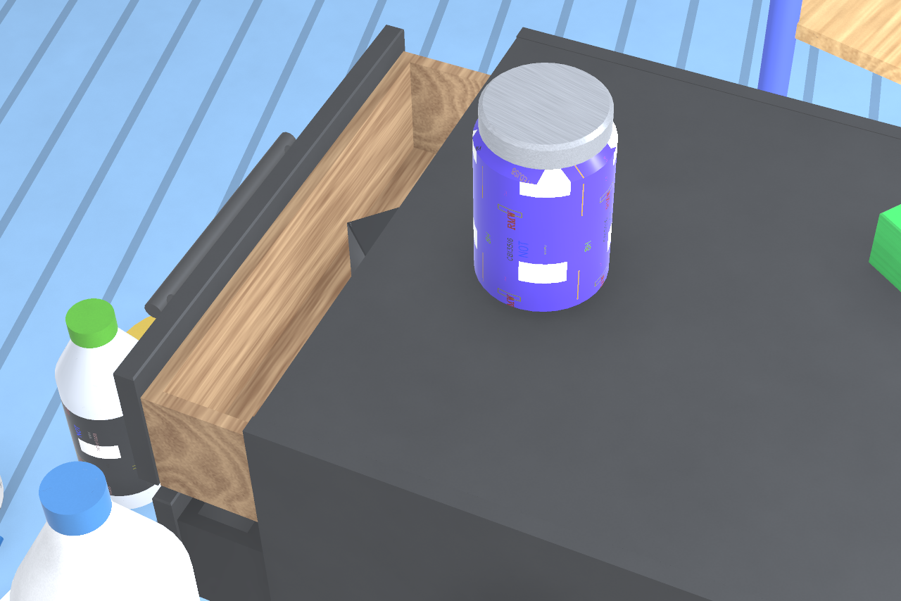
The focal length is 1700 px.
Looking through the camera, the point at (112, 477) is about 1113 mm away.
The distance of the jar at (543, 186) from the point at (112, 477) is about 463 mm.
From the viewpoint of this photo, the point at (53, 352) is 1237 mm away.
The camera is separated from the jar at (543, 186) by 771 mm.
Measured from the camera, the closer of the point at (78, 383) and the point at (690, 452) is the point at (690, 452).
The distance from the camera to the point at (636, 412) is 793 mm.
